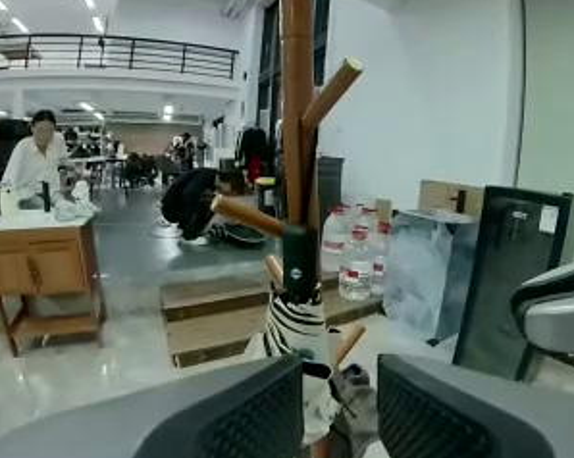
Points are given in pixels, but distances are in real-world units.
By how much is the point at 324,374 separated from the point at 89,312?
6.365 feet

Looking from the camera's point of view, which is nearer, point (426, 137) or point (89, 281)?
point (89, 281)

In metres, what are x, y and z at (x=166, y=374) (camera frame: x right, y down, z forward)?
(-0.654, 0.764, 1.453)

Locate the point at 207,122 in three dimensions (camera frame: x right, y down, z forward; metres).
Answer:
(-2.285, -2.946, 7.874)

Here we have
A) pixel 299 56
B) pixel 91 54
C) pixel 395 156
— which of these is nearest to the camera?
pixel 299 56

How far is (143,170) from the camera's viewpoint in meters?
6.71

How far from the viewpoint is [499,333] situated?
1.06m

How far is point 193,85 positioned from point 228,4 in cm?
206.8

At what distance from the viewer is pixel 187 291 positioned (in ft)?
6.40

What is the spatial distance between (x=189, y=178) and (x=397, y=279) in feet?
6.34

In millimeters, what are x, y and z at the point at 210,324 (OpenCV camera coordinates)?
(-474, 582, 1762)

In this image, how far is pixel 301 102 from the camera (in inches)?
10.41

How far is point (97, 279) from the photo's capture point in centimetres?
178.9

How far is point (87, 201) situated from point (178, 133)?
268.24 inches

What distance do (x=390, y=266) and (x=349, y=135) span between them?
1747mm

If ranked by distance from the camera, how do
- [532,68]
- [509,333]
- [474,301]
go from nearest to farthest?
1. [509,333]
2. [474,301]
3. [532,68]

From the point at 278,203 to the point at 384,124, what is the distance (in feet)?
4.32

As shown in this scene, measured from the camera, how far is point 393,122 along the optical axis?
2464 millimetres

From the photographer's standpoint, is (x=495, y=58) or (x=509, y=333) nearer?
(x=509, y=333)

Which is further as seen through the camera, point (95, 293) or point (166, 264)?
point (166, 264)

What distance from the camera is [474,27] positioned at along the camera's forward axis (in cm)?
155.6

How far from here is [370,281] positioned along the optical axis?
2.06 metres

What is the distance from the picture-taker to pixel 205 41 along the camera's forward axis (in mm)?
6225
